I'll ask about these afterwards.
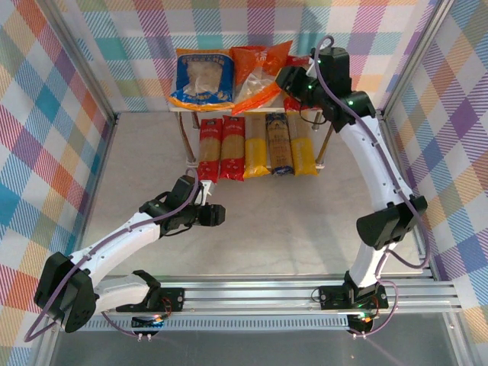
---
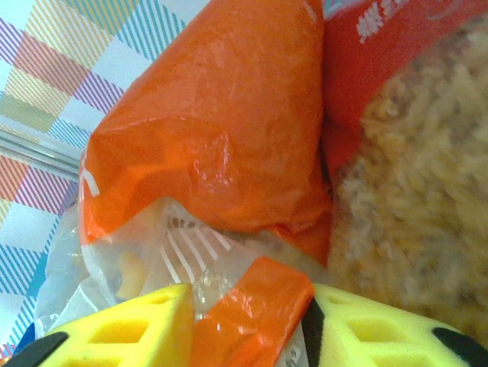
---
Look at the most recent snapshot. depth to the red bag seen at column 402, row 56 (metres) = 0.094
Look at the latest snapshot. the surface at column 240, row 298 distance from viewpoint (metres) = 0.080
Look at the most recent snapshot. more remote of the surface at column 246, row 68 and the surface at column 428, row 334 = surface at column 246, row 68
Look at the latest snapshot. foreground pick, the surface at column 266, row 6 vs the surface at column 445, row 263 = surface at column 445, row 263
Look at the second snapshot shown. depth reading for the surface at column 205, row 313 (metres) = 0.082
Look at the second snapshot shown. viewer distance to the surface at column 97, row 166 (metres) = 0.113
